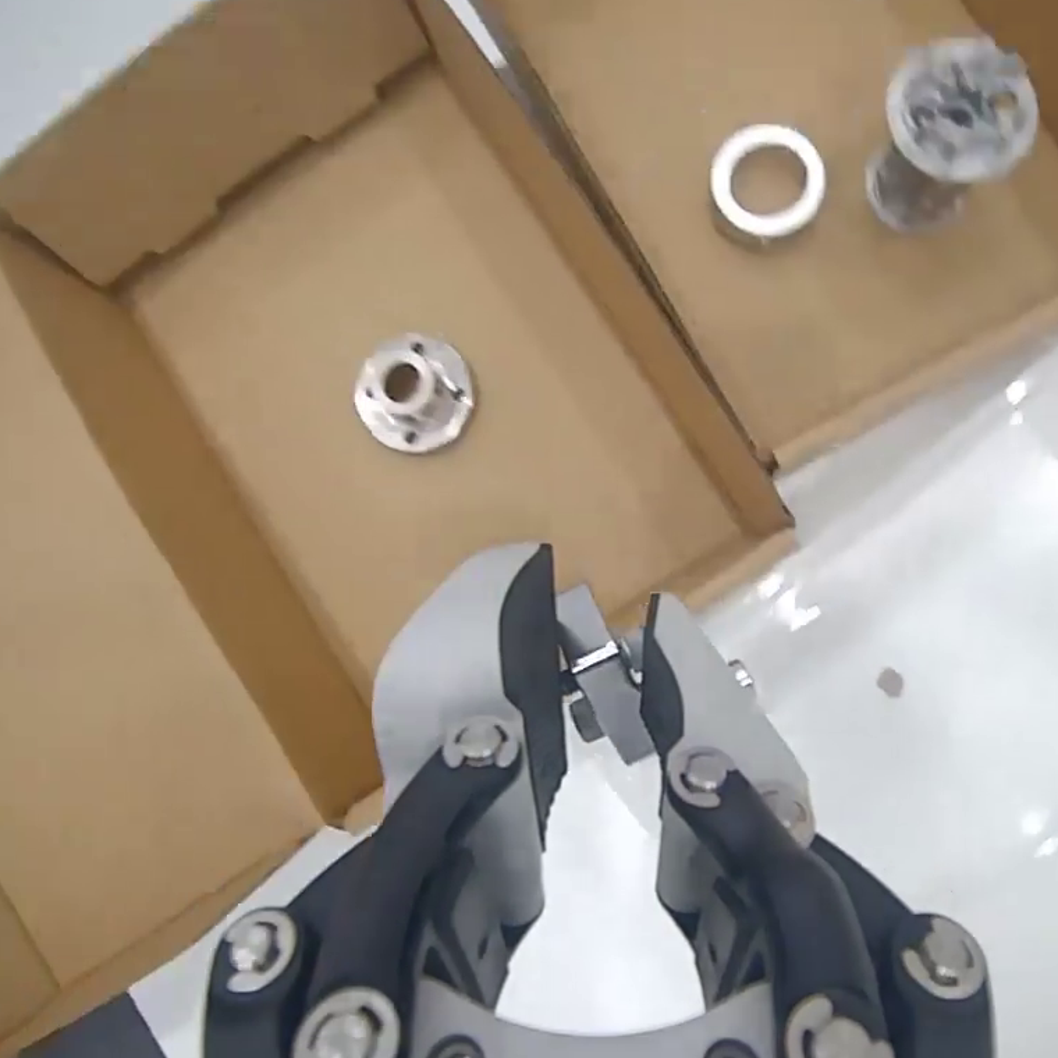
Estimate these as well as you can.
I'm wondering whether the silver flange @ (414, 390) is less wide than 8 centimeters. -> yes
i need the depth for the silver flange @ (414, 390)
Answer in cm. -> Its depth is about 31.4 centimeters.
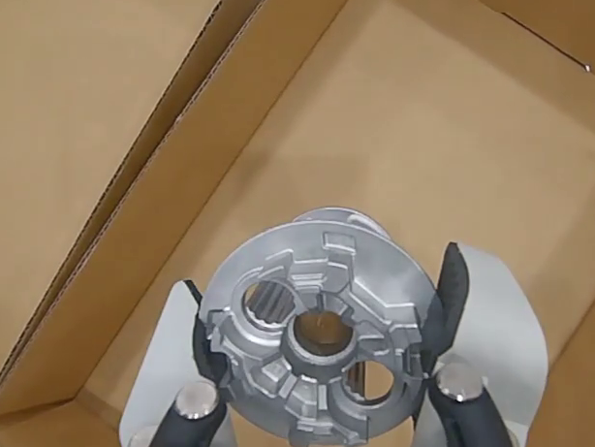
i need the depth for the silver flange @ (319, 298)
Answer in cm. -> Its depth is about 11.1 centimeters.
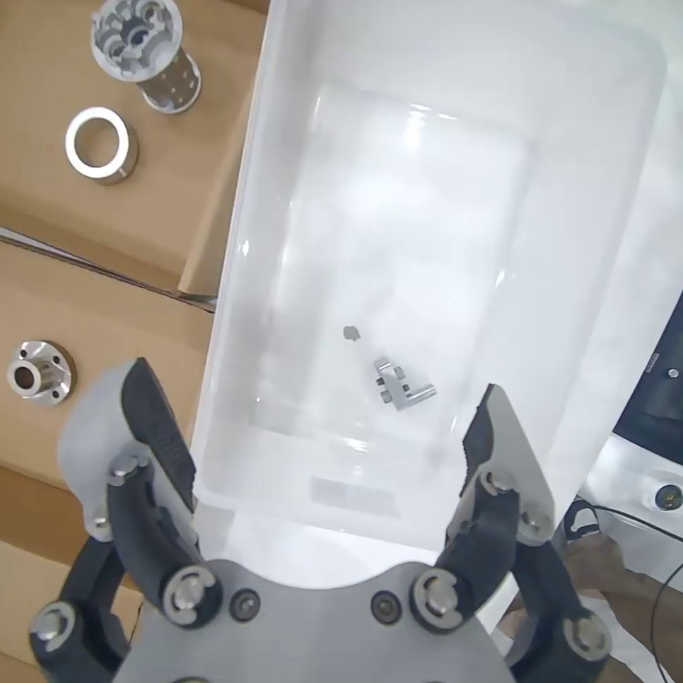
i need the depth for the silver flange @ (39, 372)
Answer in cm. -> Its depth is about 26.3 centimeters.
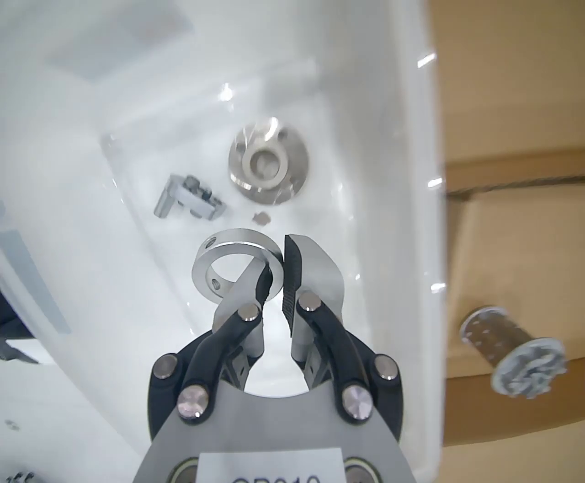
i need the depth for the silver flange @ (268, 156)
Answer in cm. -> Its depth is about 17.0 centimeters.
